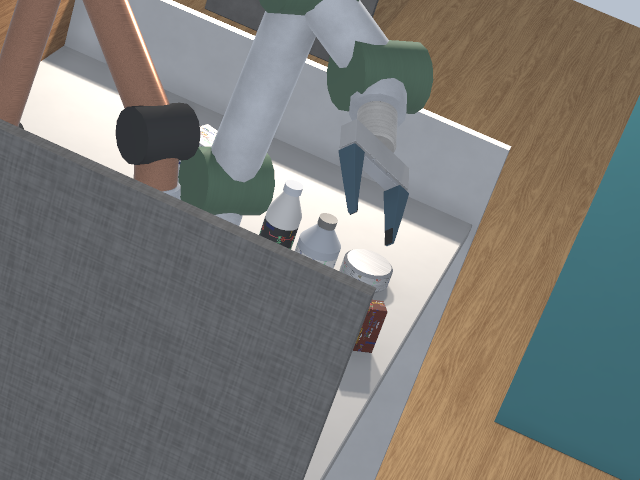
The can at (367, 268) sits two hundred seventy-three centimetres from the camera.
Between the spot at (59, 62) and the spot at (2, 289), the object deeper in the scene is the spot at (59, 62).
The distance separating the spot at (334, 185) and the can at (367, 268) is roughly thirty-two centimetres.
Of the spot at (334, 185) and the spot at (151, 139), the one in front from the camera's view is the spot at (151, 139).
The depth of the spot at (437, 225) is three hundred centimetres.
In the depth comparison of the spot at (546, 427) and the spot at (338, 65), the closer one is the spot at (338, 65).
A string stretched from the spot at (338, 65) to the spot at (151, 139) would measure thirty-three centimetres.
